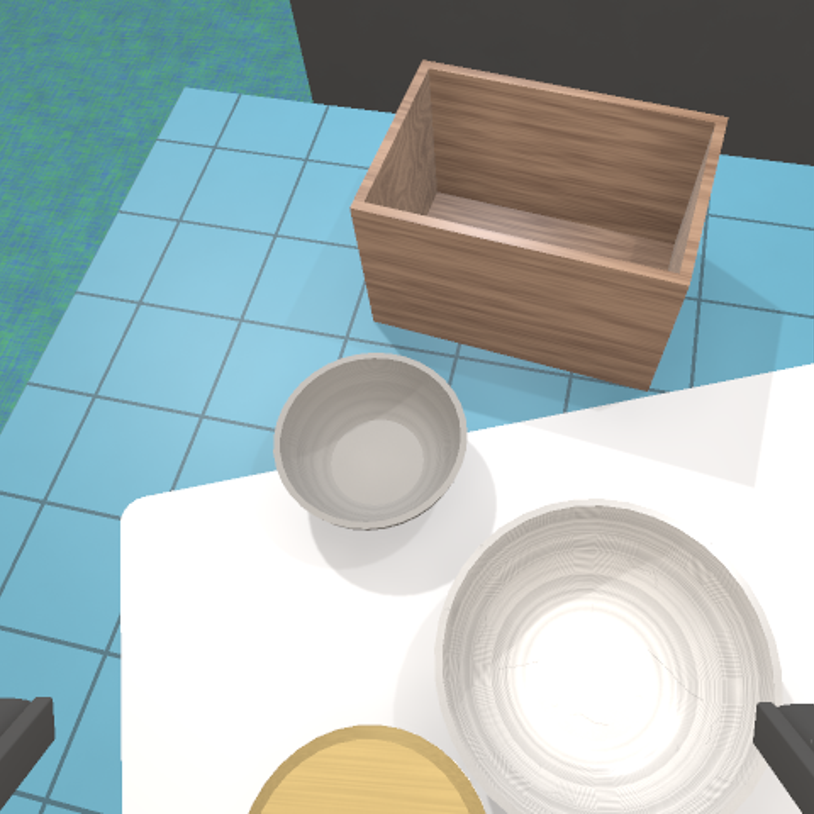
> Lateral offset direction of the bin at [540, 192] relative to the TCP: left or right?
right
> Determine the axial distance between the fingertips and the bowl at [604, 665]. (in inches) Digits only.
8.2
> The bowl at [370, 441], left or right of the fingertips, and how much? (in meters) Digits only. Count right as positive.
-0.022
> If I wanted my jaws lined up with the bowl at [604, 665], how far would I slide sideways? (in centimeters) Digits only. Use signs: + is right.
+7.8
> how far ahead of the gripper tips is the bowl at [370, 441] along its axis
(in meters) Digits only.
0.279
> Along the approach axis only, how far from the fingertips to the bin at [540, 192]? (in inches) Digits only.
13.6
